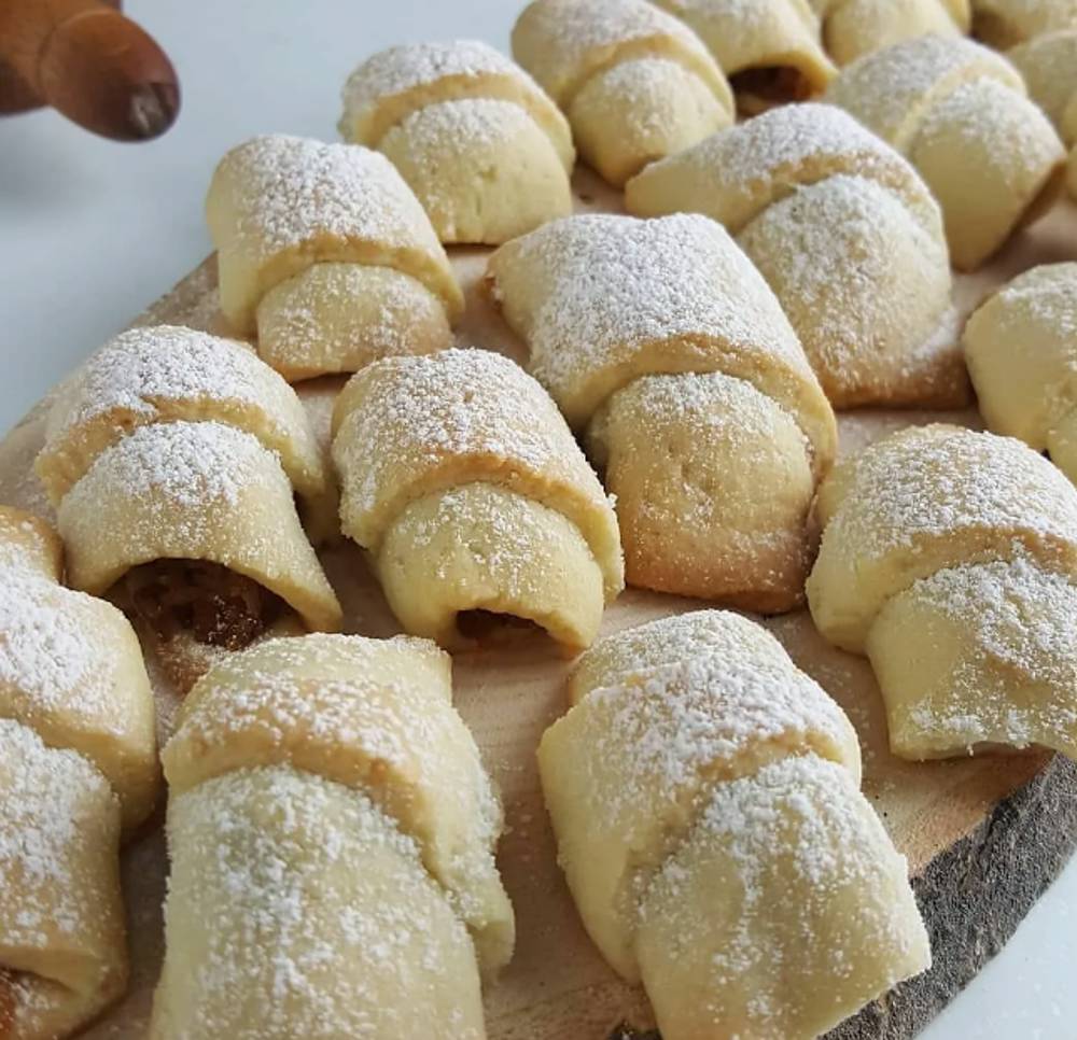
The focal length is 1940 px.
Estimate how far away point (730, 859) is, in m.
0.221
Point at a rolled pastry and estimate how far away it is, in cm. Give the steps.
Position in the image: (677, 395)
Opposite edges: (577, 218), (794, 602)
Span in the image = sqrt((794 - 577)^2 + (602 - 218)^2) = 441 px
Real span: about 6.3 cm
Depth = focal length * real span / span in the image = 1940 * 6.3 / 441 = 27.7 cm
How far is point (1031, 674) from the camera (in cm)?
24.3
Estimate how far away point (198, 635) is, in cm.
25.6
